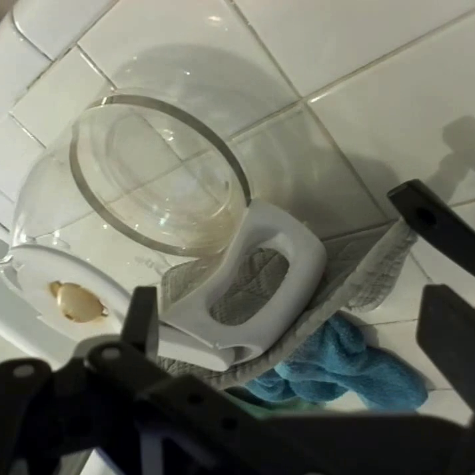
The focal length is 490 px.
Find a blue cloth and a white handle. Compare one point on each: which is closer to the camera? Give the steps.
Blue cloth: pixel (334, 365), depth ≈ 43.9 cm
White handle: pixel (272, 230), depth ≈ 27.9 cm
Depths: 27.9 < 43.9
Answer: white handle
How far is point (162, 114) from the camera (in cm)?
31.5
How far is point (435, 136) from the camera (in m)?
0.289
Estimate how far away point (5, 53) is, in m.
0.357
